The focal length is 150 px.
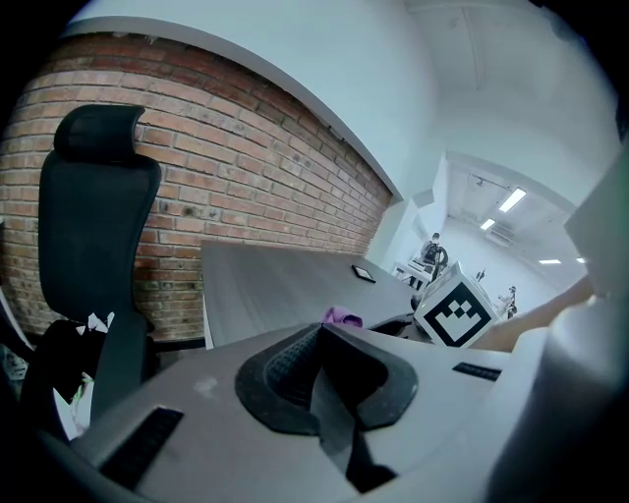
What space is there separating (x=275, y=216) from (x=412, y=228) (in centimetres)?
248.2

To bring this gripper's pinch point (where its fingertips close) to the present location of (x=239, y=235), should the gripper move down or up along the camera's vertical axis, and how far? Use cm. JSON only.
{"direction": "up", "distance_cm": 12.7}

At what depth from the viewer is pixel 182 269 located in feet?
1.673

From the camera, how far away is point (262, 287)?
39.6cm

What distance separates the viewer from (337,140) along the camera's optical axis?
713 mm

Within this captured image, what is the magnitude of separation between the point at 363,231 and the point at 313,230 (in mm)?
596

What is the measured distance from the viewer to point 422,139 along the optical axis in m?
1.045

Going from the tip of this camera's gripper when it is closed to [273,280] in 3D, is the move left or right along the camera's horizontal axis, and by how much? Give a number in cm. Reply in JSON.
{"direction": "left", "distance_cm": 14.3}

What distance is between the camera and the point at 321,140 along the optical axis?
660 millimetres

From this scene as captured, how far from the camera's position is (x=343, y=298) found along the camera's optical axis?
20.21 inches

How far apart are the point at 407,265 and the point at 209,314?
2310 mm

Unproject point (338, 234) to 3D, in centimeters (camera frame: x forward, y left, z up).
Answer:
(109.0, -16.2, 12.7)

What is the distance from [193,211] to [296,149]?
0.517 meters

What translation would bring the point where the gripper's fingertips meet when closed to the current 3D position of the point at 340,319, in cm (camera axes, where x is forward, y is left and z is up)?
(9.5, -2.7, -4.7)

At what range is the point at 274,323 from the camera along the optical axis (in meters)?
0.296

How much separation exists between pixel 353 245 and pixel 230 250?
101.6 cm

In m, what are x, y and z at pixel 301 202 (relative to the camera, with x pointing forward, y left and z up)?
(0.766, 0.083, 0.259)

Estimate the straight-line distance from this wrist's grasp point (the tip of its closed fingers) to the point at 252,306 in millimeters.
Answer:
269

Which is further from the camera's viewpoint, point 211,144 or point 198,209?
point 198,209

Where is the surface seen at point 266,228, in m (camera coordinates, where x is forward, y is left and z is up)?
(0.707, 0.246, 0.113)

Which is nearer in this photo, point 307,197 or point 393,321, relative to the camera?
point 393,321

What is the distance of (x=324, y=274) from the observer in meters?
0.643

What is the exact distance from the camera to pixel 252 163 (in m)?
0.524

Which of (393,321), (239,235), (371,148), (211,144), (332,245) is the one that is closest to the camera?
(393,321)

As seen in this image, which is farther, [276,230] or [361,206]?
[361,206]

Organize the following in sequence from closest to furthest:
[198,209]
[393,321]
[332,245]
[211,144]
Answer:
[393,321] → [211,144] → [198,209] → [332,245]

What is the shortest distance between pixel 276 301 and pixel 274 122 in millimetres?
681
